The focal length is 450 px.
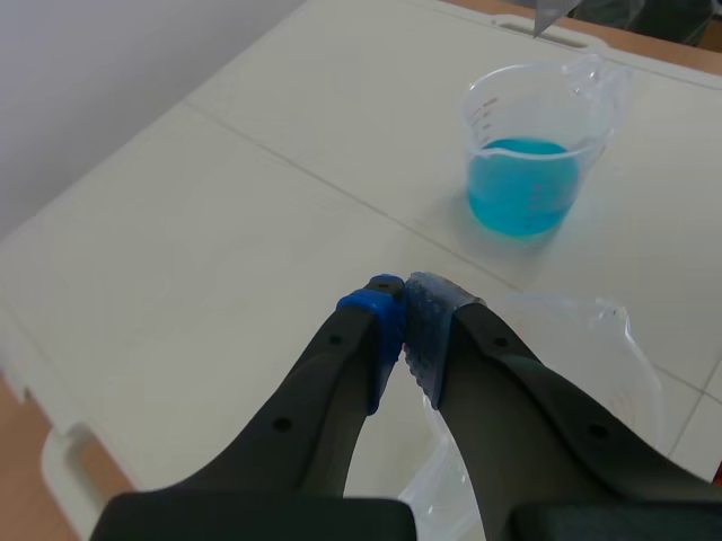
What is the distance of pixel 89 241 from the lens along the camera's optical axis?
15.34 inches

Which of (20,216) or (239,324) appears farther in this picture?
(20,216)

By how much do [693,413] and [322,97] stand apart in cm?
39.3

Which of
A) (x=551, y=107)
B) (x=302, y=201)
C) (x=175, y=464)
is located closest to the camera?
(x=175, y=464)

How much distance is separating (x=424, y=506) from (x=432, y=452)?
0.096ft

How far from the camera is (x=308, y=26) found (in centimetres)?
50.8

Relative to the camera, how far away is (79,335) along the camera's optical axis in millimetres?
339

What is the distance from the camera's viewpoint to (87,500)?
0.925 feet

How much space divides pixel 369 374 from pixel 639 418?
0.227 metres

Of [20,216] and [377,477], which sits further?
[20,216]

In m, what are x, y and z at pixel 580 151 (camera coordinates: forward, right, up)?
(0.248, 0.121, 0.072)

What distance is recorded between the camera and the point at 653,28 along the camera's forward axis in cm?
124.3

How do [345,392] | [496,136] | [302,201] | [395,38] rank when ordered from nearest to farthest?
[345,392], [496,136], [302,201], [395,38]

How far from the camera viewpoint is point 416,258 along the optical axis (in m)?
0.326

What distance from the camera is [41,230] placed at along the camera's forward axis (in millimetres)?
406

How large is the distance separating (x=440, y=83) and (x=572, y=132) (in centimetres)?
15.7

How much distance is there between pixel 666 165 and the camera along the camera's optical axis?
33.3cm

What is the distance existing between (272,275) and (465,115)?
179mm

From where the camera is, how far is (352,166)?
38.4 centimetres

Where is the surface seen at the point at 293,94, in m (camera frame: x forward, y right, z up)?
(0.448, -0.072, 0.188)

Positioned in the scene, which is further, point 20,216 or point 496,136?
point 20,216

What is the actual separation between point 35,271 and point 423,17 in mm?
460

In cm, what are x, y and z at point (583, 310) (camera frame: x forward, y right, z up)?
(28.6, 14.2, -2.0)
